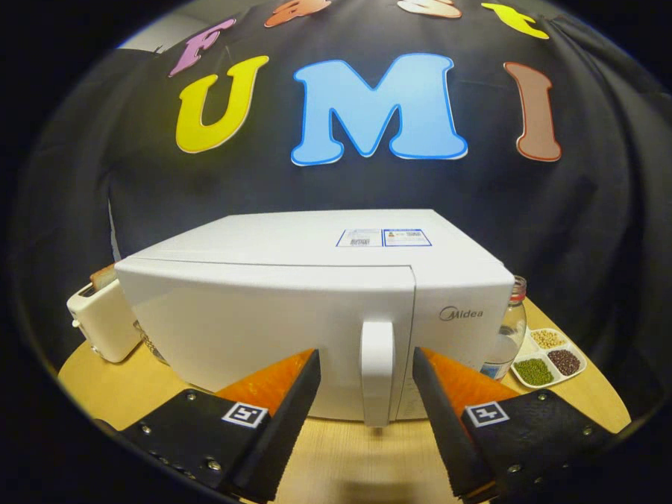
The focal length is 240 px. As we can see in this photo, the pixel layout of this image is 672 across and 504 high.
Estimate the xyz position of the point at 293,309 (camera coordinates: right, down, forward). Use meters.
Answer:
(-0.027, 0.040, 0.145)

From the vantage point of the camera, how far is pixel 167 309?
0.574 feet

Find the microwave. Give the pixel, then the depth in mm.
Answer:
(305,313), 145 mm

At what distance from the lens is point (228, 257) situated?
0.605 feet

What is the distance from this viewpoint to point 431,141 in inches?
15.70

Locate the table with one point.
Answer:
[110,384]

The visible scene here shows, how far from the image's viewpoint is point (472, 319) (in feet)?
0.453

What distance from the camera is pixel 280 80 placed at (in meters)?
0.421

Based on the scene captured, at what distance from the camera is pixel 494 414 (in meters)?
0.054

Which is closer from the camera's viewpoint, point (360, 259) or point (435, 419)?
point (435, 419)

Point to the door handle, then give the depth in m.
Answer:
(377,370), 0.125 m

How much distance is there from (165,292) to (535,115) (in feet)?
2.263

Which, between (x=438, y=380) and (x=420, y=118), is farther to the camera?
(x=420, y=118)

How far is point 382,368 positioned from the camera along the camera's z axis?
0.124 m

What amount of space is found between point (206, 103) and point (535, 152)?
2.693ft

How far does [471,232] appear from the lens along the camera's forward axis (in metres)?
0.446

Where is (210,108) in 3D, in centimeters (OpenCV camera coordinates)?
(-35.3, -43.1, 47.5)

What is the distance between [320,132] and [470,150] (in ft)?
0.997

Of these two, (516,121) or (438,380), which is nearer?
(438,380)

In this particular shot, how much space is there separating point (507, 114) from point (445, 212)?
0.294 m
